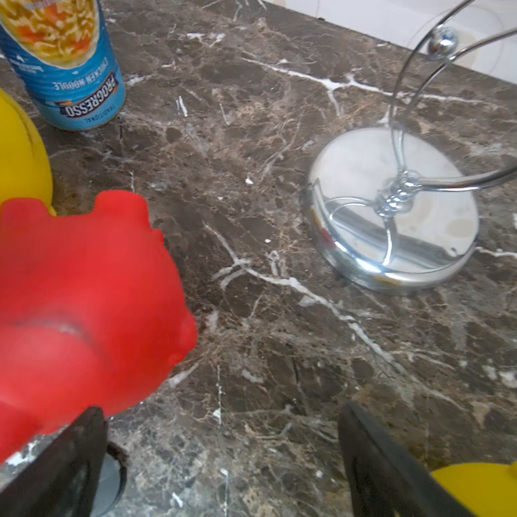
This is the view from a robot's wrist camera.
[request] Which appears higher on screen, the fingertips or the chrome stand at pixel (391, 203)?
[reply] the chrome stand at pixel (391, 203)
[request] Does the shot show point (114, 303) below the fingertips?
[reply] no
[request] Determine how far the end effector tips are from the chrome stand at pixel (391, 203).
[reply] 21.4 centimetres
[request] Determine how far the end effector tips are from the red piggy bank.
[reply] 7.4 centimetres
